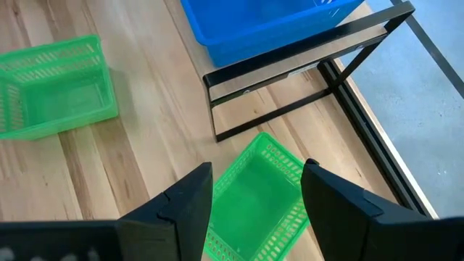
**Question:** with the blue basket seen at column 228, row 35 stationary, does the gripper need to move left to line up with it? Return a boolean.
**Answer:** true

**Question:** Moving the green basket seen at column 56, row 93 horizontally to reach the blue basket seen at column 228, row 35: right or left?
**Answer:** right

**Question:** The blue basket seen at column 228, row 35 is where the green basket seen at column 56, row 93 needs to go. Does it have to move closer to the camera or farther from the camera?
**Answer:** closer

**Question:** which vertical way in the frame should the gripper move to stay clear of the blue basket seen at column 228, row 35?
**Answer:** down

